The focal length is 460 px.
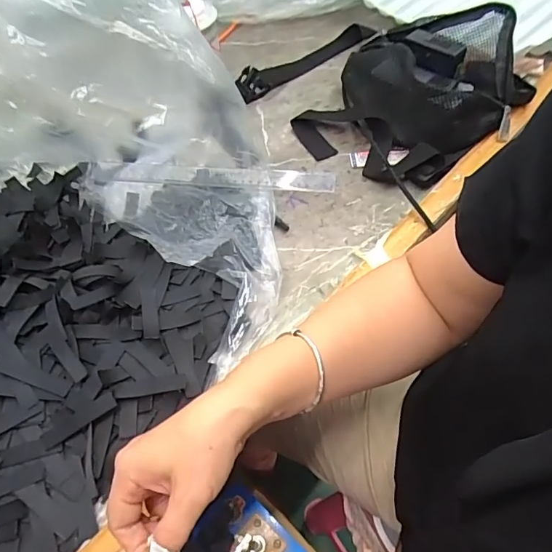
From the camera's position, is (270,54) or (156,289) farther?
(270,54)

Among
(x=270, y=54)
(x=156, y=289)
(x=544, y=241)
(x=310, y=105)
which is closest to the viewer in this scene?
(x=544, y=241)

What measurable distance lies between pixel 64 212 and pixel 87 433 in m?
0.29

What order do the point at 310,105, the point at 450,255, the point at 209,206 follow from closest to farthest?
the point at 450,255 → the point at 209,206 → the point at 310,105

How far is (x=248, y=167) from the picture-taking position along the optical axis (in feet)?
1.93

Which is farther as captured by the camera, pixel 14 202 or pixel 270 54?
pixel 270 54

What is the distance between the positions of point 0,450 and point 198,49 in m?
0.47

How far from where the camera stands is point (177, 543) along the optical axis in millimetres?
277

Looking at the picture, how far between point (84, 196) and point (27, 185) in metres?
0.08

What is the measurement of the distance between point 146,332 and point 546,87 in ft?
1.94

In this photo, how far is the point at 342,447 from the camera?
20.09 inches

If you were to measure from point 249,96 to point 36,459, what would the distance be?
533mm

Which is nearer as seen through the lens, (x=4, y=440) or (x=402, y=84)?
(x=4, y=440)

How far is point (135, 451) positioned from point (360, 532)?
0.45 m

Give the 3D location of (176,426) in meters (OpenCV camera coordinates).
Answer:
(-0.066, 0.100, 0.297)

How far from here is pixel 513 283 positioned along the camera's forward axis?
0.28 meters

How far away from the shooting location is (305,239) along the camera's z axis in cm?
53.1

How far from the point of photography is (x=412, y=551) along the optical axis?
0.37 m

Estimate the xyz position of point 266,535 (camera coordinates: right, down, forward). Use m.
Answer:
(-0.009, 0.238, 0.410)

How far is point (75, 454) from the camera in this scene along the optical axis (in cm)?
38.7

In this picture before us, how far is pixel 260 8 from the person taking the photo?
2.528 ft

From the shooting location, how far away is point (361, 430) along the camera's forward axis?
502mm

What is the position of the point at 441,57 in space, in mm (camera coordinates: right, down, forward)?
(215, -284, 616)
